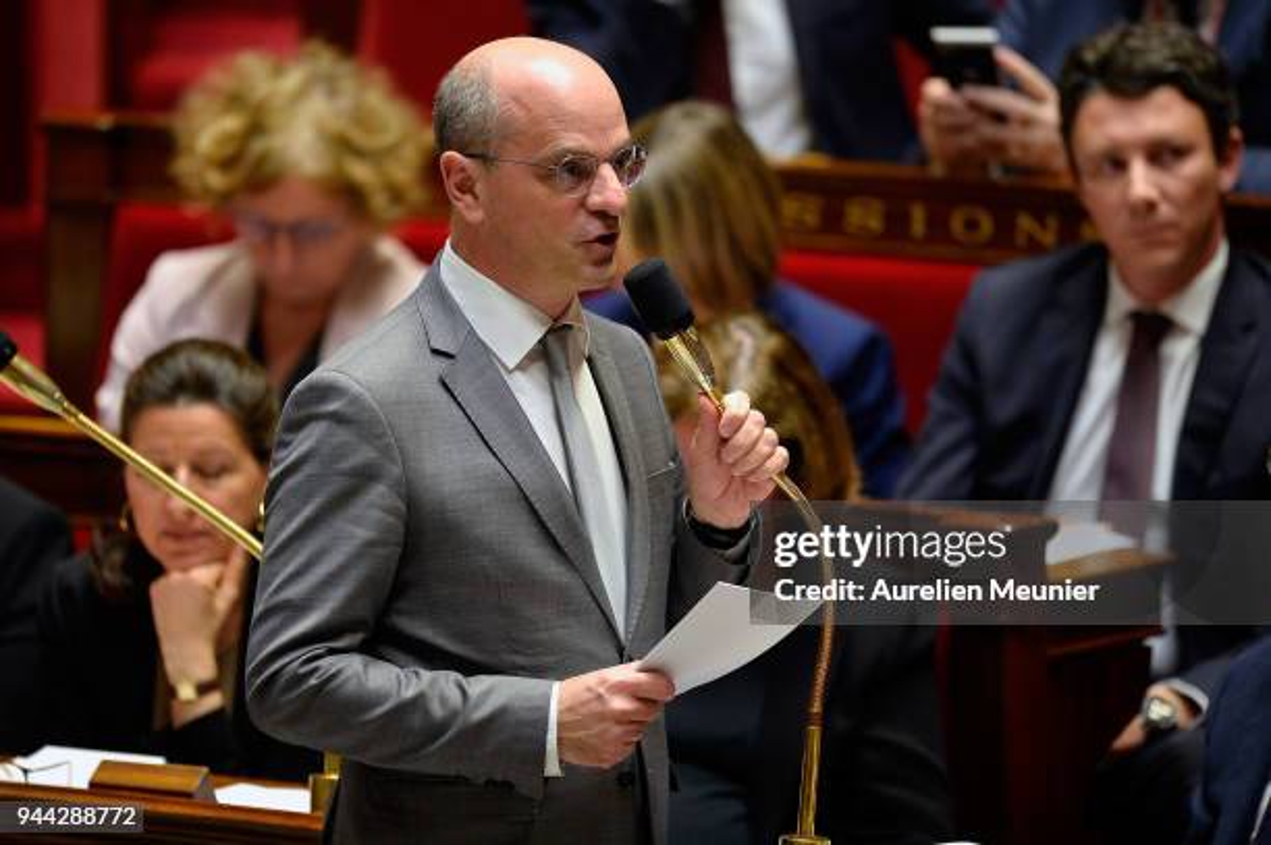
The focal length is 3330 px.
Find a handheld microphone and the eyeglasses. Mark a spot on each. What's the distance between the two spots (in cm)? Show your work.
Handheld microphone: pixel (671, 322), depth: about 386.4 cm
Eyeglasses: pixel (582, 167), depth: about 388.5 cm
Difference in the image plane: about 21.0 cm
Depth difference = 388.5 - 386.4 = 2.1 cm
Total distance = sqrt(difference in the image plane^2 + depth difference^2) = sqrt(21.0^2 + 2.1^2) = 21.1 cm
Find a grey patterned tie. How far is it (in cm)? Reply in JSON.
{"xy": [584, 472], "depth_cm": 398.3}
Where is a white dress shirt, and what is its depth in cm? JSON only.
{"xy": [538, 407], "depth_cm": 398.0}
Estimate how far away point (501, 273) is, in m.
3.96
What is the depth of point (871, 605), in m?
4.32
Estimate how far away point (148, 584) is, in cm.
538.2
